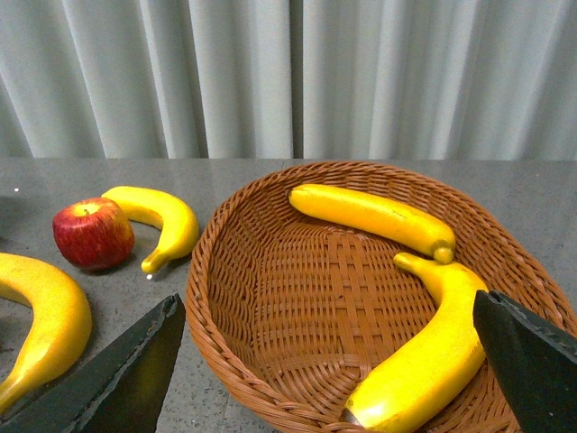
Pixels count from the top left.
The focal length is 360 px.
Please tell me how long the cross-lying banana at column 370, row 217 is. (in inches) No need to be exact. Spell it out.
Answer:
Seven inches
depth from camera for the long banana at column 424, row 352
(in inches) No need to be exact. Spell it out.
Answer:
Nine inches
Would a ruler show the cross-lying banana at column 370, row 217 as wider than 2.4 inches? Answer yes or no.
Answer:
No
